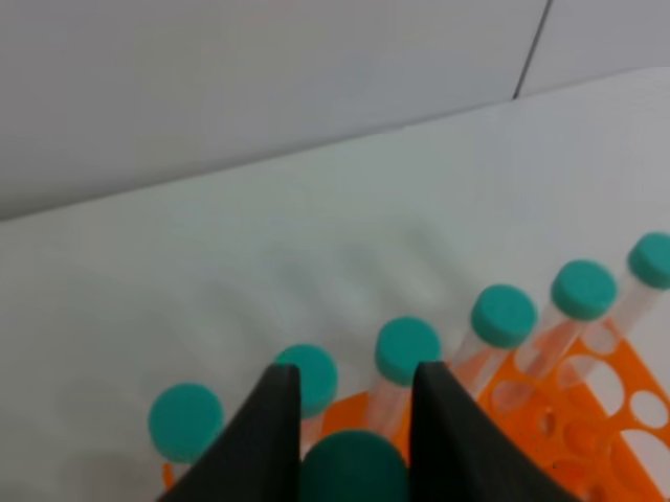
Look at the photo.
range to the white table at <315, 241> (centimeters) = 35.9
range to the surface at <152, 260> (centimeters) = 33.7
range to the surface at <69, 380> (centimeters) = 28.9
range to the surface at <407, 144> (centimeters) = 41.3
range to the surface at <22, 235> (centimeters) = 33.7
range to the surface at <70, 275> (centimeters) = 32.5
